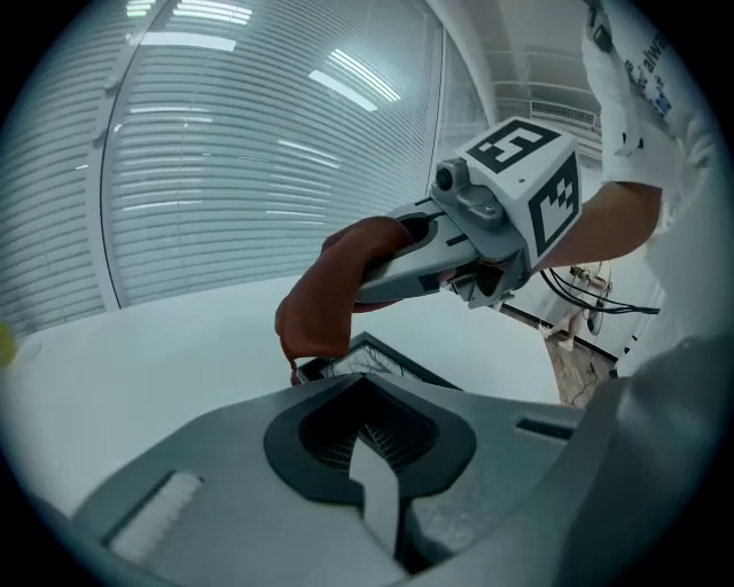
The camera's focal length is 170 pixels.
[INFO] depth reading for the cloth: 4.9 in
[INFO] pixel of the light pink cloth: not in view
